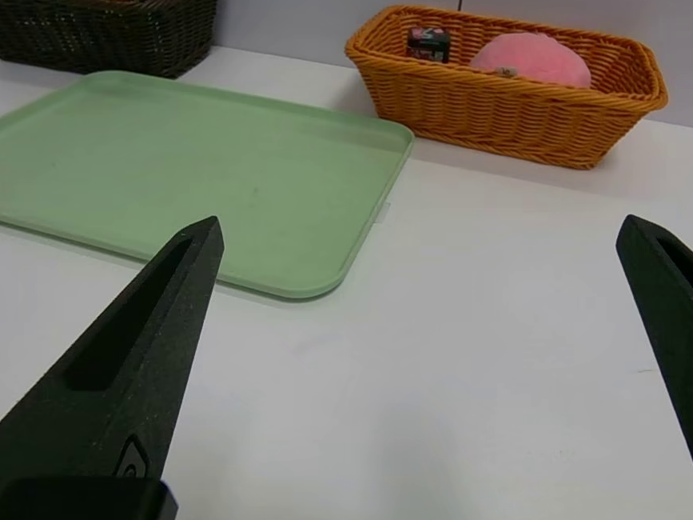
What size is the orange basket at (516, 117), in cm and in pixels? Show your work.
True size ≈ 25.6 cm
Opposite edges: (356, 66), (653, 110)
Size in the image = √((653 - 356)² + (110 - 66)²) = 300 px
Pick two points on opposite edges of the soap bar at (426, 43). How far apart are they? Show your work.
True size ≈ 3.9 cm
Opposite edges: (408, 42), (449, 46)
Size in the image = √((449 - 408)² + (46 - 42)²) = 41 px
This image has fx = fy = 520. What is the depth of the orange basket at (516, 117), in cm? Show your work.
Depth = focal length × true size / size in the image = 520 × 25.6 / 300 = 44.4 cm
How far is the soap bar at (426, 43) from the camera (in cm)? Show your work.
Depth = focal length × true size / size in the image = 520 × 3.9 / 41 = 49.5 cm
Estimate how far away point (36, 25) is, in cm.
56.7
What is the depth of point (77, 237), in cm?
37.1
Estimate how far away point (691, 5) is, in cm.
53.5
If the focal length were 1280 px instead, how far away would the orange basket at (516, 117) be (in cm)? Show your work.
Depth = focal length × true size / size in the image = 1280 × 25.6 / 300 = 109.2 cm
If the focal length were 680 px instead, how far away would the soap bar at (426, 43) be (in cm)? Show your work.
Depth = focal length × true size / size in the image = 680 × 3.9 / 41 = 64.7 cm
